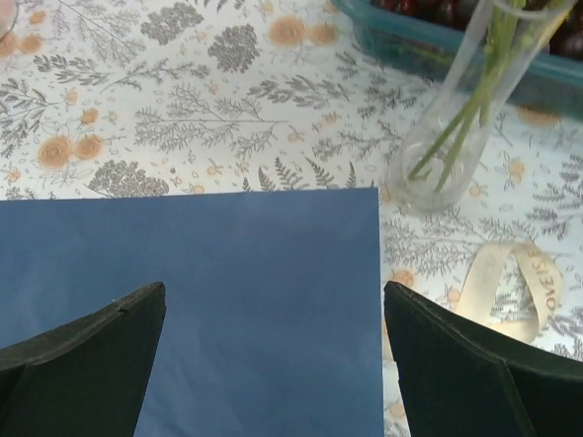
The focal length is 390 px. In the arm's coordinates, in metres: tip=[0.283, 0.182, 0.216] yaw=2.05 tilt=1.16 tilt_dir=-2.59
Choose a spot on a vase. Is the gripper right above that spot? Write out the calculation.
Vase: at (454, 130)
Where the gripper would land: (313, 325)
Offset right in the picture ≈ 0.105 m
Offset up in the picture ≈ 0.121 m
Picture right, in the arm's axes = (cos(yaw), sin(yaw)) = (cos(2.05), sin(2.05)) = (-0.461, 0.887)
Picture up, in the arm's axes = (-sin(yaw), cos(yaw)) = (-0.887, -0.461)
Move = offset right · picture right + offset up · picture up = 0.105 · (-0.461, 0.887) + 0.121 · (-0.887, -0.461) = (-0.156, 0.037) m
Goal = tip + move = (0.283, 0.182) + (-0.156, 0.037) = (0.127, 0.219) m
Length of the move = √((-0.156)² + 0.037²) = 0.160 m
Lined up (within 0.02 m)? 0.160 ≥ 0.02, so no
